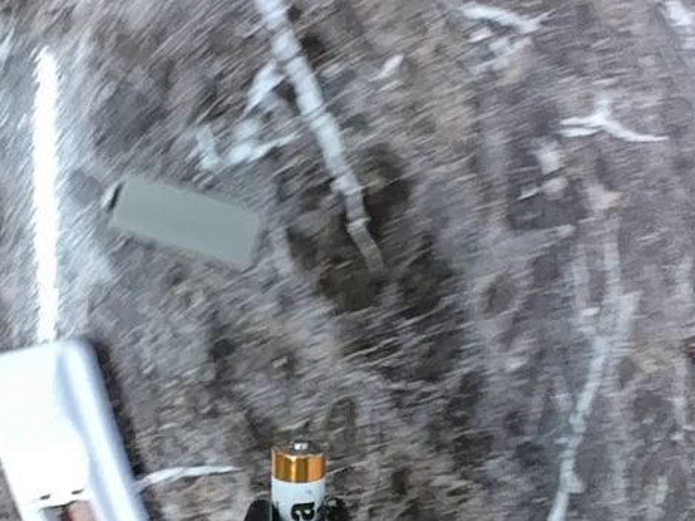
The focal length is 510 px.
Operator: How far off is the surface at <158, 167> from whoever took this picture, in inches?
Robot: That's 7.3 in.
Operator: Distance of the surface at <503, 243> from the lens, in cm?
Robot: It's about 21.2 cm away.
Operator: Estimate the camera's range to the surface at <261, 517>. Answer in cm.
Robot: Around 8.2 cm.
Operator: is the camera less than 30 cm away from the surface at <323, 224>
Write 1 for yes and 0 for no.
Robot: 1
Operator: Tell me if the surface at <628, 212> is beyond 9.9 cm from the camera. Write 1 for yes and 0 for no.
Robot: 1
